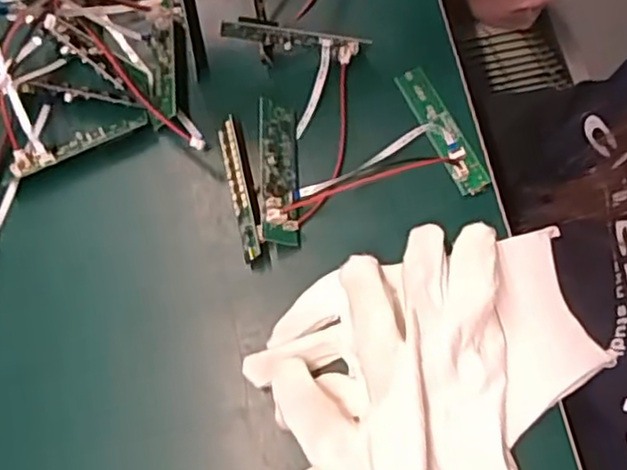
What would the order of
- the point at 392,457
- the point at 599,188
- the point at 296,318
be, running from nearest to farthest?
1. the point at 599,188
2. the point at 392,457
3. the point at 296,318

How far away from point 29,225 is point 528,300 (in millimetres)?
274

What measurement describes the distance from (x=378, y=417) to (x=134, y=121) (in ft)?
0.694

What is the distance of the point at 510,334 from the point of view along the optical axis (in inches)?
13.03

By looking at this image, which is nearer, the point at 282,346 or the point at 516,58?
the point at 282,346

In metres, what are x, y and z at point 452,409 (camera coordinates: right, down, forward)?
(0.066, 0.083, 0.311)

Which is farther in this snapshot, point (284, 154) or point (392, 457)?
point (284, 154)

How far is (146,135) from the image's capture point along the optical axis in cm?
39.0

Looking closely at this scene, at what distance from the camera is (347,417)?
1.037ft

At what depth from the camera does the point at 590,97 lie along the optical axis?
1.662 feet

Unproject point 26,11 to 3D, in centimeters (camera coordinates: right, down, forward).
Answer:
(-15.2, -12.0, 37.0)

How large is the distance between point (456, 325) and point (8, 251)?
0.246 meters

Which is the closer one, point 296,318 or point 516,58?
point 296,318

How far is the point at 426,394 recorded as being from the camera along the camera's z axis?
31.1 centimetres

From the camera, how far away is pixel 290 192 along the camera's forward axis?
0.361m

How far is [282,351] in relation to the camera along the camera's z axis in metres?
0.329

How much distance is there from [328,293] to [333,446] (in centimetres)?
7.6

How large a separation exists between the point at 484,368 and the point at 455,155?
119 millimetres

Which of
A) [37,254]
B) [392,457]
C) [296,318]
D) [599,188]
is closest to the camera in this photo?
[599,188]

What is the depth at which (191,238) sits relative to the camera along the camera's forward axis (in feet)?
1.247

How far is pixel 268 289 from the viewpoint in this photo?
0.356m

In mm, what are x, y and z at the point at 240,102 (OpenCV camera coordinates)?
(-43, -78, 395)

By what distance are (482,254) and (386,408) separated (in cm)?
8.6
